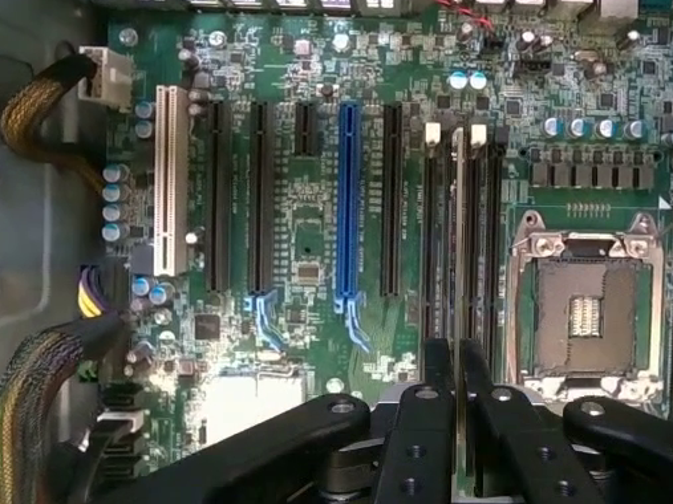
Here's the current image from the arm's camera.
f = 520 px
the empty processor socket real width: 4.8 cm
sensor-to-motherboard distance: 25.1 cm
